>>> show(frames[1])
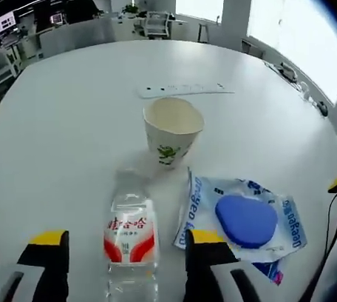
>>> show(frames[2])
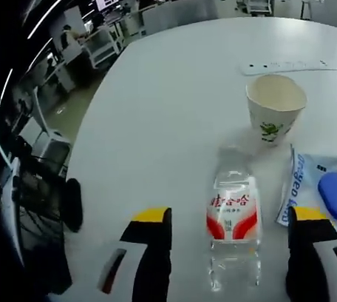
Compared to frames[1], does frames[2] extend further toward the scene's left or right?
Left
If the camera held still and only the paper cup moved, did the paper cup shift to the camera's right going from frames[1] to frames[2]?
Yes
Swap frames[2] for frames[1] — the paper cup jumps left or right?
Left
